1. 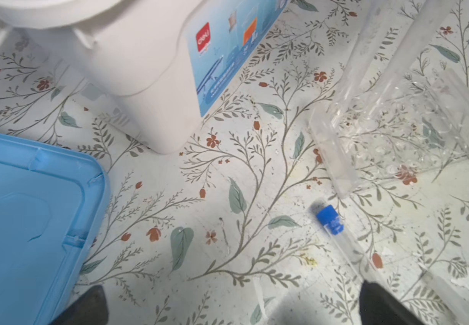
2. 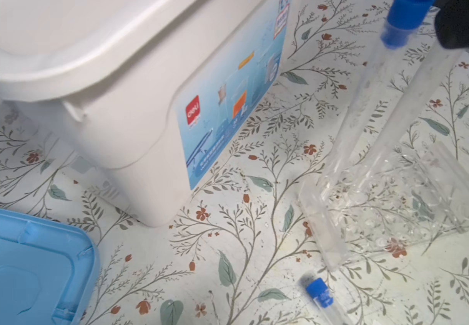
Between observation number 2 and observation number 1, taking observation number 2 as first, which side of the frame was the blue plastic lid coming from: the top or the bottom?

the bottom

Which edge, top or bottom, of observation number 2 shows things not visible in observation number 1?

top

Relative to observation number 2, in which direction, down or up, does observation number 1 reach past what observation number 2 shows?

down

